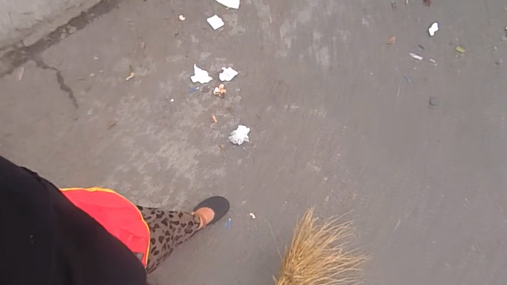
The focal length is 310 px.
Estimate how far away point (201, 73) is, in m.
1.42
